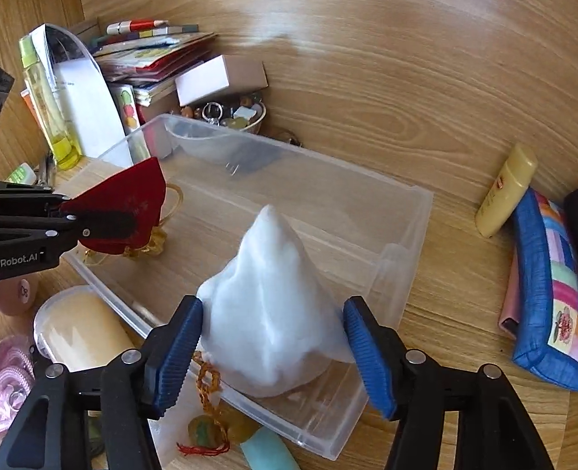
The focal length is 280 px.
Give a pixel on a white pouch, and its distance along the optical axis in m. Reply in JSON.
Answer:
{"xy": [277, 295], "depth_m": 0.097}

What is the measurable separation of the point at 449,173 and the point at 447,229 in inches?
2.58

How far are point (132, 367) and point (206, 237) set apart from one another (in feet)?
0.571

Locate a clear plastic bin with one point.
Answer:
(407, 241)

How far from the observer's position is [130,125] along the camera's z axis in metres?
0.256

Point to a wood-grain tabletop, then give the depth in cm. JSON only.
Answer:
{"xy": [434, 81], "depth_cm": 20.7}

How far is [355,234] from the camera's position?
224 mm

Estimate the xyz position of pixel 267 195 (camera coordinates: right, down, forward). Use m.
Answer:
(-0.019, -0.035, 0.244)

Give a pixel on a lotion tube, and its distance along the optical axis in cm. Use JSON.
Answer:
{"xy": [505, 189], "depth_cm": 20.0}

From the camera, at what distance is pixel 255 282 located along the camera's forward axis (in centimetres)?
10.0

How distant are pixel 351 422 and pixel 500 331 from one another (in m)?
0.185

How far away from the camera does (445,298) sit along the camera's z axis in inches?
7.88

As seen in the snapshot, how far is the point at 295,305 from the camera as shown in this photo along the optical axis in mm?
97

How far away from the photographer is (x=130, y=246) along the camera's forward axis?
0.181m

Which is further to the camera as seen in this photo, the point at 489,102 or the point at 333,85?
the point at 333,85

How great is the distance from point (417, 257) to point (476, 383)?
0.078 meters

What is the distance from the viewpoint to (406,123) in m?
0.252

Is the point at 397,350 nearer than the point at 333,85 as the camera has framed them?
Yes

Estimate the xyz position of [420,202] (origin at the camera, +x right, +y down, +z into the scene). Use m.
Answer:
(0.086, -0.021, 0.165)

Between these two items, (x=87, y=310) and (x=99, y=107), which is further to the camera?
(x=99, y=107)

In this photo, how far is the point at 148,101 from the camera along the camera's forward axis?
0.233m
